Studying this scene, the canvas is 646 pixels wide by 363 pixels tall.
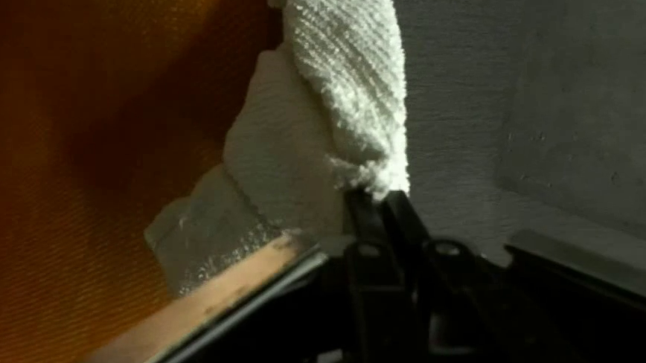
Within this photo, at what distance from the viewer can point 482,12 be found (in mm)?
1466

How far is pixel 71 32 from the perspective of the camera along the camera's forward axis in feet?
1.278

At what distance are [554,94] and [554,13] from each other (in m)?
0.223

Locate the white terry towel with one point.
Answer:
[342, 53]

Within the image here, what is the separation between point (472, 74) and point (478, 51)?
63 mm

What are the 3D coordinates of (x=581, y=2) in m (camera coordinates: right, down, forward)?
(0.662, -0.462, 1.447)

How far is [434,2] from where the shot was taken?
137.6cm

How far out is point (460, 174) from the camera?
1.615m

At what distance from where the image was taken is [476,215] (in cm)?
168.8

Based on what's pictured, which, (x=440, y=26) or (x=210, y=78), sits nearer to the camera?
(x=210, y=78)

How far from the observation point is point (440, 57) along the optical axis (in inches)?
56.95

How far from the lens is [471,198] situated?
5.447 feet

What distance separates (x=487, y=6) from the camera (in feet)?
4.812

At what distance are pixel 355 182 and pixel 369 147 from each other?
0.039ft

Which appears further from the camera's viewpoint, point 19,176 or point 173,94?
point 19,176

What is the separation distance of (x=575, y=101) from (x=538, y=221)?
1.422 feet

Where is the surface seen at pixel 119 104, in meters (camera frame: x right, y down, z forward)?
(-0.144, -0.055, 0.378)

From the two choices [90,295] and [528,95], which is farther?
[528,95]
